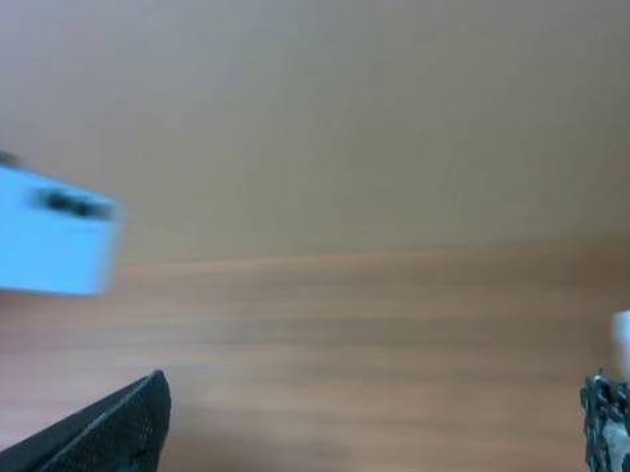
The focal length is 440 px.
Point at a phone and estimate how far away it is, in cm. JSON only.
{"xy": [38, 226], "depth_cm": 25.8}
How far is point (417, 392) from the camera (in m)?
0.377
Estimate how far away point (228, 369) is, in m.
0.465
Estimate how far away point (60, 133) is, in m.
0.731
